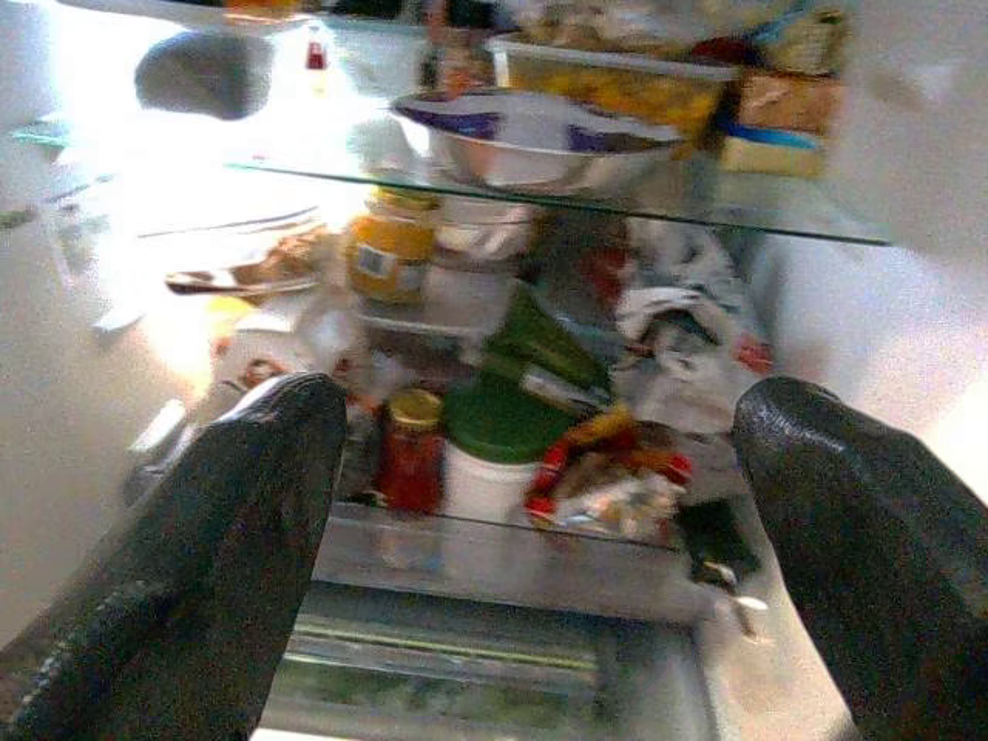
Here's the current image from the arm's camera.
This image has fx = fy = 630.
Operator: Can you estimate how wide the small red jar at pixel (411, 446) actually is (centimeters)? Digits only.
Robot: 4.5
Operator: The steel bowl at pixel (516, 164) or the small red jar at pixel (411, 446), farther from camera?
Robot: small red jar
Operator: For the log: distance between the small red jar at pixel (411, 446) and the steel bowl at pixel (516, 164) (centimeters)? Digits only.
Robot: 23.1
